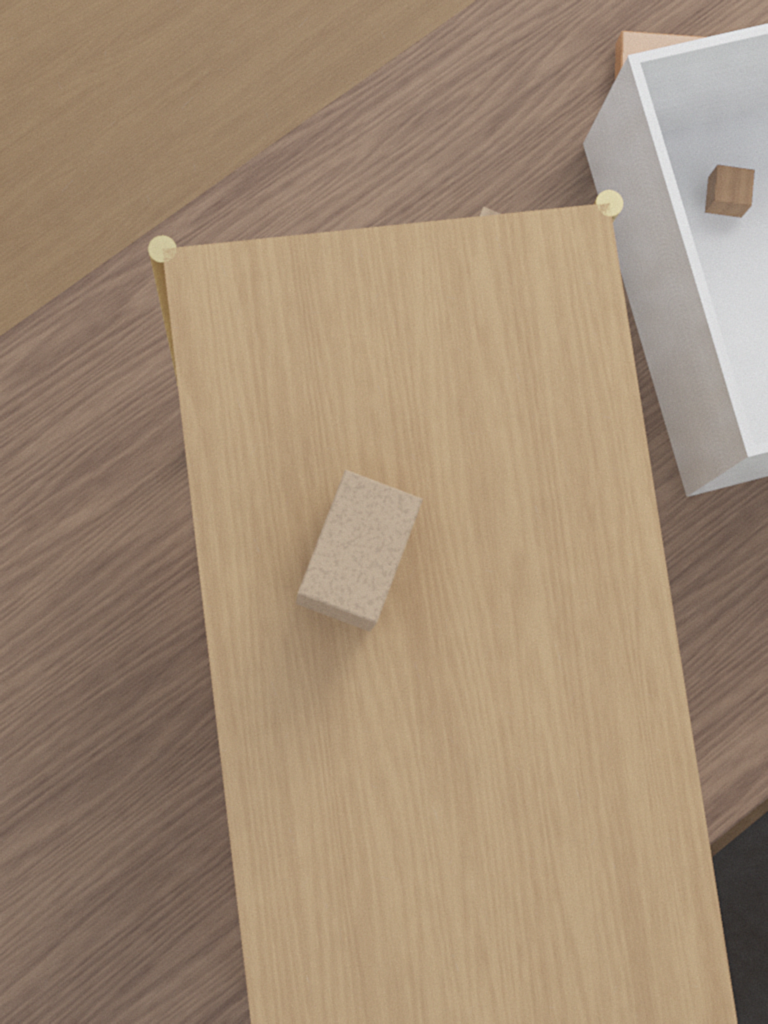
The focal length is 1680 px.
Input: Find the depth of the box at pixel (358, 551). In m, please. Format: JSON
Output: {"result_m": 0.8}
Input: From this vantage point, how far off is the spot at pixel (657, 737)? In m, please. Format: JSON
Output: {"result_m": 0.8}
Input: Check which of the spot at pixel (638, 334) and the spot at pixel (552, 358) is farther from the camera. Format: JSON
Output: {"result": "spot at pixel (638, 334)"}
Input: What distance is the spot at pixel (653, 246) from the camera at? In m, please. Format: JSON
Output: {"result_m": 1.3}
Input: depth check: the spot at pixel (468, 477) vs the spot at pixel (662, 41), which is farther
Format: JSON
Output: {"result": "spot at pixel (662, 41)"}
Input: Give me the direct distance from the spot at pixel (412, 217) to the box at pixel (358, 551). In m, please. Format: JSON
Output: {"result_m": 0.6}
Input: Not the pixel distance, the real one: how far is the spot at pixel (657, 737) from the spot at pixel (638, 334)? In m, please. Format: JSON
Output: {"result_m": 0.6}
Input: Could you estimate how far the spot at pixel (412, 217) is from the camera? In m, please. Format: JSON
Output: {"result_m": 1.3}
